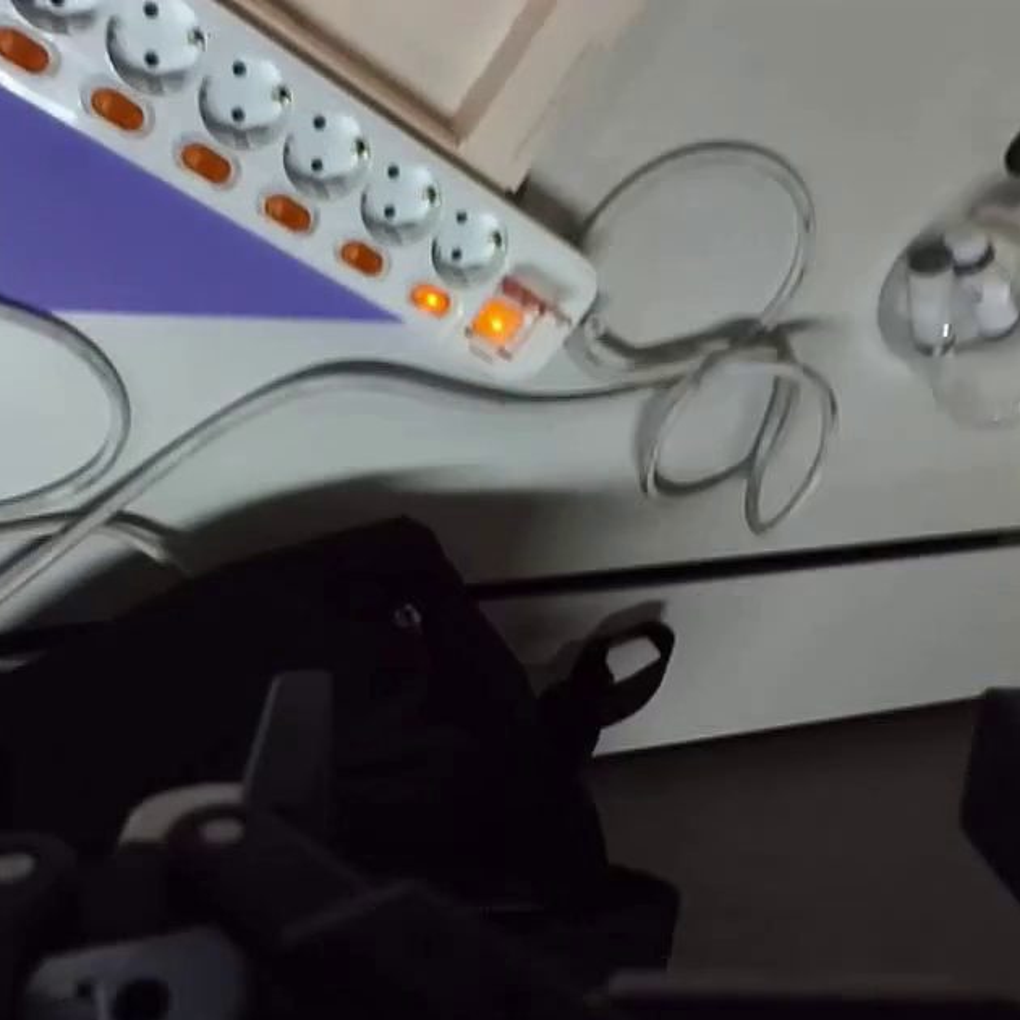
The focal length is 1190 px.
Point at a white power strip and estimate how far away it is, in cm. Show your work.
Pixel: (157, 75)
Edge pixels: (230, 217), (318, 71)
Size in the image = sqrt((318 - 230)**2 + (217 - 71)**2) = 170 px
Actual size ~ 7.2 cm
Distance from the camera = focal length * actual size / size in the image = 1190 * 7.2 / 170 = 50.4 cm
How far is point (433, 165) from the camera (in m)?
0.54
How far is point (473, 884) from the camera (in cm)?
60.1
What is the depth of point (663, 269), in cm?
65.4
